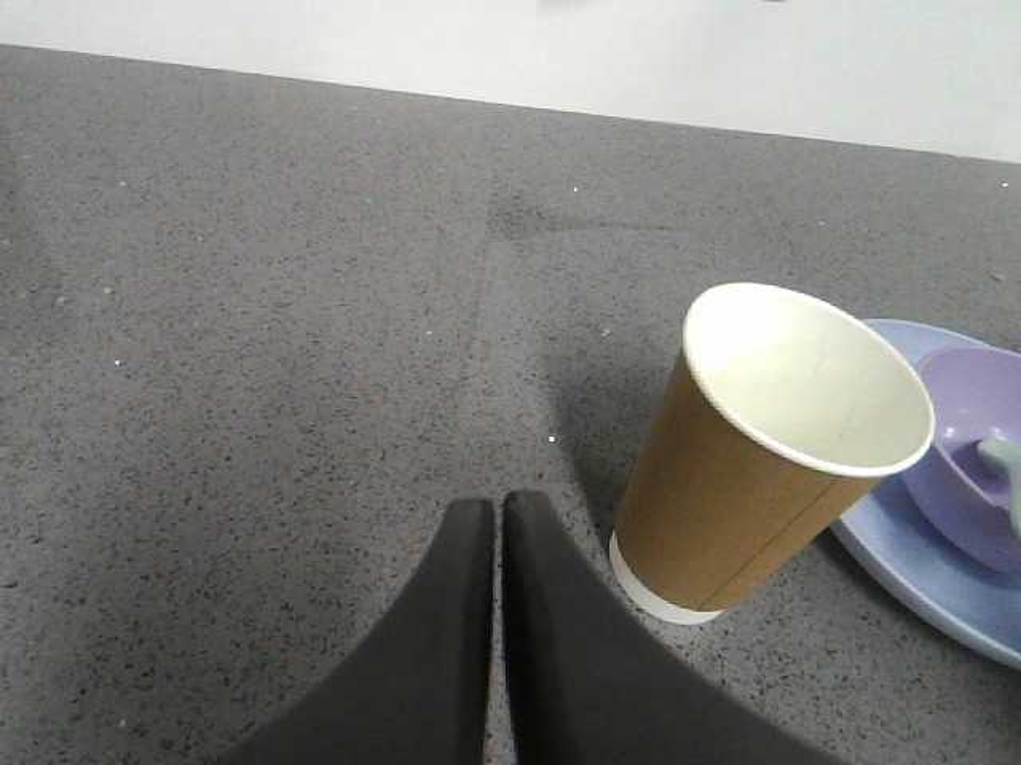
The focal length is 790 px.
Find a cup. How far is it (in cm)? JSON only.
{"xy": [792, 407], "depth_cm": 32.3}
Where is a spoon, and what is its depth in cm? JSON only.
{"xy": [997, 453], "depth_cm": 42.1}
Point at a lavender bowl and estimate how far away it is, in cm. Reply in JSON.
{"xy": [973, 381], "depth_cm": 43.0}
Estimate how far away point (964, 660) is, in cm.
35.7
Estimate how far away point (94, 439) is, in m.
0.342
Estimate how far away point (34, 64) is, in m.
0.533
